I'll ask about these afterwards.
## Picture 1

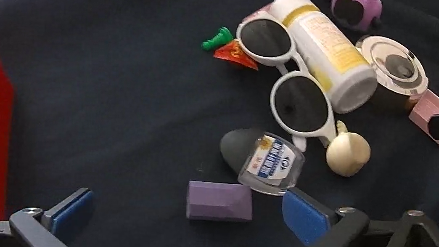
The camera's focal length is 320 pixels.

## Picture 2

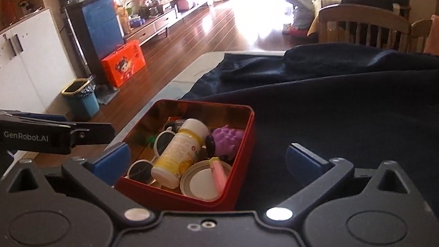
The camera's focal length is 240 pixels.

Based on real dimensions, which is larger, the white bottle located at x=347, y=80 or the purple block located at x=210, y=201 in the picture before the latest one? the white bottle
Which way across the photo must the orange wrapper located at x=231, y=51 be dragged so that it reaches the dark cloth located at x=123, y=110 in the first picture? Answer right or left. left
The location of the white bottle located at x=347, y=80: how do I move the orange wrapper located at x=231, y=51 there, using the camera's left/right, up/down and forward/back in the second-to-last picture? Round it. right: 8 cm, down: 2 cm, back: 4 cm
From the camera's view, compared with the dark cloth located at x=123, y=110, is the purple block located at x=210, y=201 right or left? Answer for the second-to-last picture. right
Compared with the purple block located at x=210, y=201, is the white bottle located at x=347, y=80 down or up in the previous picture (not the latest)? up
